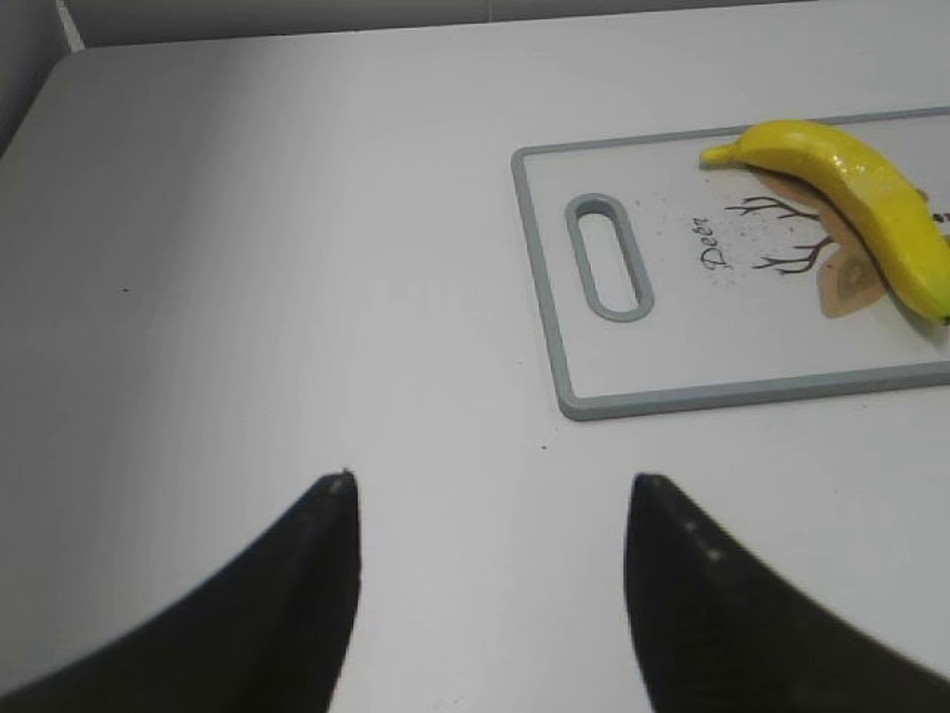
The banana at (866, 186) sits 41cm from the gripper's fingertips.
